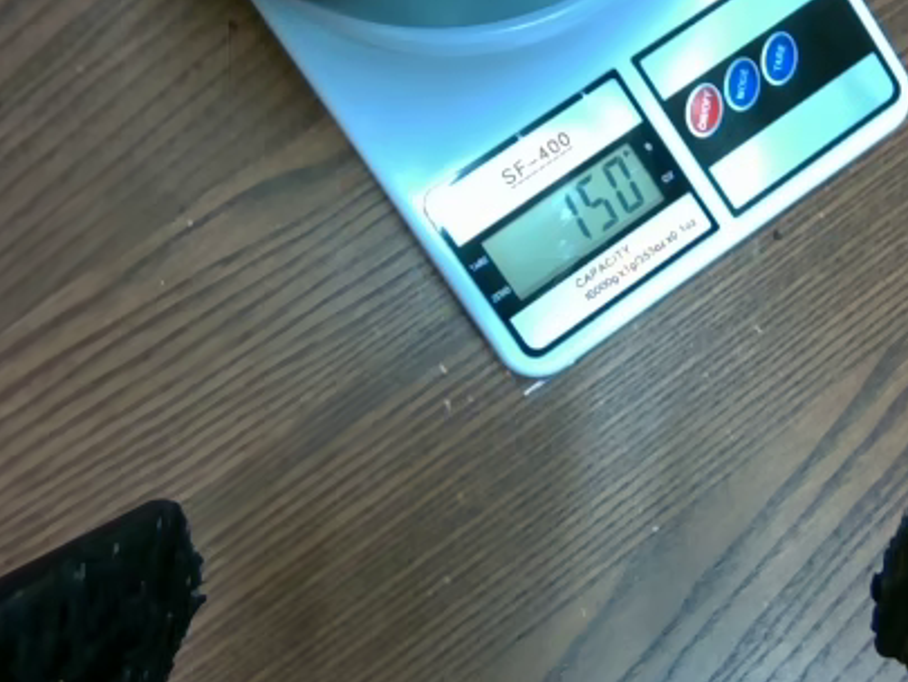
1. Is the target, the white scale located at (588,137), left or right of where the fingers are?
Right
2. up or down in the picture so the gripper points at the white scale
Up
